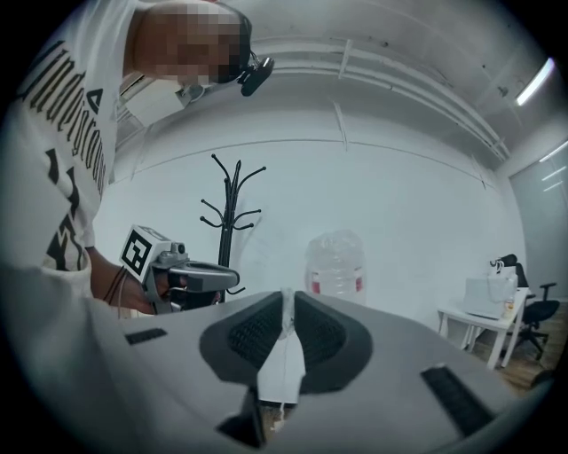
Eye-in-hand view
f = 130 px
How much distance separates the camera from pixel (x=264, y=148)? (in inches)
around 40.0 inches
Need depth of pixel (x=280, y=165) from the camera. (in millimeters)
around 959 millimeters
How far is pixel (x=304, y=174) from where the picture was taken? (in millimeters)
around 921 millimeters
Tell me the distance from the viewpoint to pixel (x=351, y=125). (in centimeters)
around 101.1 centimeters
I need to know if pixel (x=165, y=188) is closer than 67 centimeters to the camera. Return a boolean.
false
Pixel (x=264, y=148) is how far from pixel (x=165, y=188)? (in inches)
around 41.9 inches
